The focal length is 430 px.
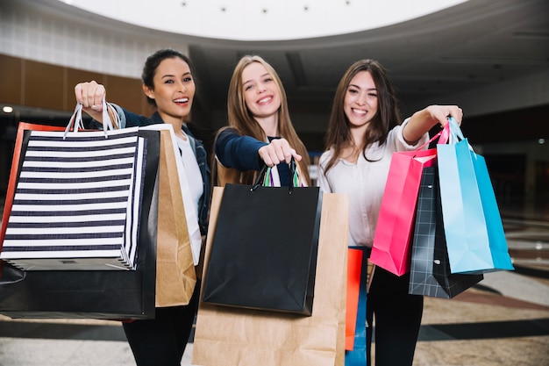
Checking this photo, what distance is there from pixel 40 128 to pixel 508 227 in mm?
10213

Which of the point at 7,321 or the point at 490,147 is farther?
the point at 490,147

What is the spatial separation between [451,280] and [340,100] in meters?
0.87

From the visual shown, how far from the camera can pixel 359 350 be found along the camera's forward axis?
1.35 metres

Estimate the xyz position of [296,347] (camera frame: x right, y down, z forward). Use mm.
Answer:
(57, 418, 1106)

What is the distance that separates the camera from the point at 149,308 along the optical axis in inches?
43.9

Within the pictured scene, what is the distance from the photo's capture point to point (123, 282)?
1124mm

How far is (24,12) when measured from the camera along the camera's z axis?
31.1ft

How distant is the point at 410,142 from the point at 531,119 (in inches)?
680

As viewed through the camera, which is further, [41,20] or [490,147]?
[490,147]

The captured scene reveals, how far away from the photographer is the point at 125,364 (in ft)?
8.96

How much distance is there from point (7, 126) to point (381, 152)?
10528 millimetres

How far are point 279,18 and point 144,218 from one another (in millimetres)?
10749

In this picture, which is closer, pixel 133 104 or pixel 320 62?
pixel 133 104

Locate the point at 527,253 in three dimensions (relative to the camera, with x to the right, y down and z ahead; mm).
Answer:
(3886, 1077, 6664)

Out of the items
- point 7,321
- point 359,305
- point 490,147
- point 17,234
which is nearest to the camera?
point 17,234

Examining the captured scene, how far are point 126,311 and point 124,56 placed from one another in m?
11.4

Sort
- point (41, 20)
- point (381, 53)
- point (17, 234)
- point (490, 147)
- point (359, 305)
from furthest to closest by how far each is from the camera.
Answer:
1. point (490, 147)
2. point (381, 53)
3. point (41, 20)
4. point (359, 305)
5. point (17, 234)

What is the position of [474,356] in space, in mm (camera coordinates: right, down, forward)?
(1315, 1144, 2859)

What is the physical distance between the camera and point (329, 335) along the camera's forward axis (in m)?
1.09

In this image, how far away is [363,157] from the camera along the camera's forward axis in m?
1.68

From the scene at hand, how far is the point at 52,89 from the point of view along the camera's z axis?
391 inches

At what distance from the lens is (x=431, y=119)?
138 centimetres
